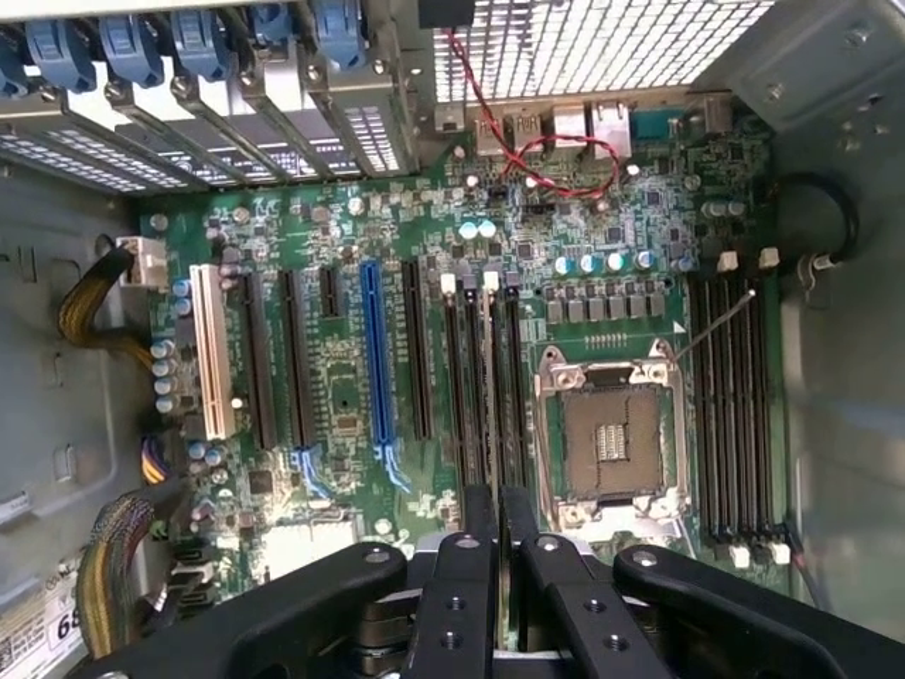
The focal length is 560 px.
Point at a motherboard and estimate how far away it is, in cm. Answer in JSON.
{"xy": [382, 345], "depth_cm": 28.0}
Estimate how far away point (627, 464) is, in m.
0.289
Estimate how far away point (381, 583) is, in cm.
9.7
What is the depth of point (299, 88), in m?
0.173
